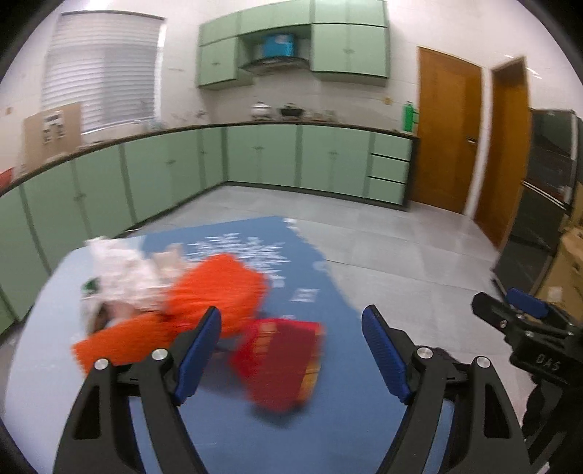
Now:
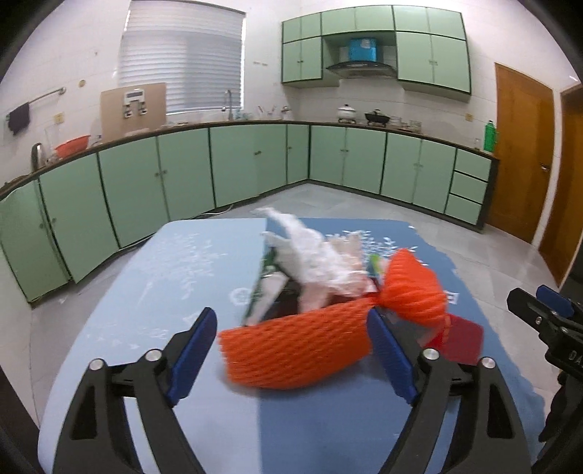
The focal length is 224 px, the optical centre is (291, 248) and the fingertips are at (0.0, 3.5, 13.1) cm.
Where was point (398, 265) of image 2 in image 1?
[186, 276]
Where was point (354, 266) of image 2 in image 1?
[166, 279]
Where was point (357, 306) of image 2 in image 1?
[144, 320]
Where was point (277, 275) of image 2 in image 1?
[93, 296]
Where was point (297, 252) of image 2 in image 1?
[98, 276]
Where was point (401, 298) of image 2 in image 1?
[176, 310]
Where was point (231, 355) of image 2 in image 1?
[82, 364]
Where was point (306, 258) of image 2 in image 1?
[106, 280]
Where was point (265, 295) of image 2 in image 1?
[88, 314]
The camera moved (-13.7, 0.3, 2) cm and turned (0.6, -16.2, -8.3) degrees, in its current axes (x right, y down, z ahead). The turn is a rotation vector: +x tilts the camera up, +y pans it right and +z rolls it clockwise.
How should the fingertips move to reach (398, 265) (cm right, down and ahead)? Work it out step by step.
In image 1: (186, 276)
Lens distortion: too large to triangulate
Estimated depth ~ 18.7 cm
Right of the camera ~ 9.7 cm
Down from the camera ~ 1.5 cm
Offset = (right, down, depth) - fingertips = (9.7, 1.5, 18.7) - (0.0, 3.5, 13.1) = (9.7, -2.0, 5.6) cm
Would closing now pinch that exact spot? no
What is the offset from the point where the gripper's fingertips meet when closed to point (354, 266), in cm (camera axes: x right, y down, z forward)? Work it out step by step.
In image 1: (166, 279)
Lens distortion: too large to triangulate
Estimated depth ~ 19.7 cm
Right of the camera ~ 5.7 cm
Down from the camera ~ 1.7 cm
Offset = (right, down, depth) - fingertips = (5.7, 1.7, 19.7) - (0.0, 3.5, 13.1) = (5.7, -1.8, 6.6) cm
Would closing now pinch that exact spot? no
